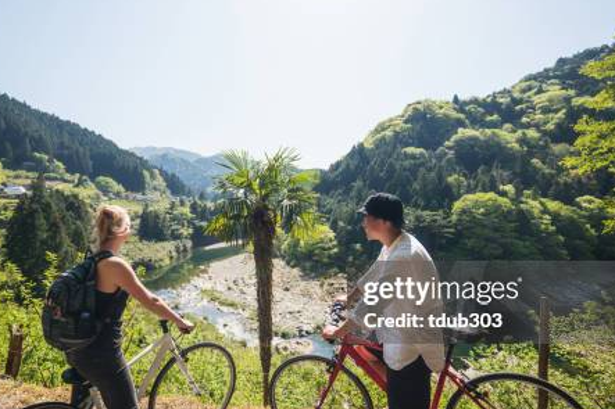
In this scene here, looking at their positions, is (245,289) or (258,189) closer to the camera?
(258,189)

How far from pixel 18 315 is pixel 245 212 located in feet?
24.7

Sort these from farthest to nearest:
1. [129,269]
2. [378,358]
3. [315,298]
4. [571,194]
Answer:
[571,194] → [315,298] → [378,358] → [129,269]

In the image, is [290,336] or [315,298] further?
[315,298]

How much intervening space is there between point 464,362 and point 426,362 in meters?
3.38

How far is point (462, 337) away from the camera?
352cm

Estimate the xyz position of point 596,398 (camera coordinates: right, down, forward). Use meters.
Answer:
(6.23, 4.26, 8.50)

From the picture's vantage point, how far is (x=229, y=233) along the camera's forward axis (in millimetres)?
10715

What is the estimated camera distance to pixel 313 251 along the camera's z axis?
72084 millimetres

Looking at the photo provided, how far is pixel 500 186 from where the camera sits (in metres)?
73.7

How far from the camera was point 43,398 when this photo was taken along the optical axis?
4.77 m

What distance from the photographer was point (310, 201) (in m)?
11.1

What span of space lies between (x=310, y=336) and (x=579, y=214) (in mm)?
51297

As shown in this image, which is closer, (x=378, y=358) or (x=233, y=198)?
(x=378, y=358)

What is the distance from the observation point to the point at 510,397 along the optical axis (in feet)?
12.1

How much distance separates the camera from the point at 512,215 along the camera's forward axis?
60040 mm

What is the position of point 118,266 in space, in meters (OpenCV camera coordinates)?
(-1.45, 0.48, 2.60)

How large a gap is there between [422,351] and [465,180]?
280 feet

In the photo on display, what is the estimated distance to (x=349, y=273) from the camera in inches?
2314

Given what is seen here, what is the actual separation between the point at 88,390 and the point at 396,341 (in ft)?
8.77

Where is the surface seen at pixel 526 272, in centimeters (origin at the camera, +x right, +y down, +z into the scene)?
(3110, 987, 5513)

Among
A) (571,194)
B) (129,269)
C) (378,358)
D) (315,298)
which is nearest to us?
(129,269)

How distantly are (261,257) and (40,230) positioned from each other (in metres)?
37.3
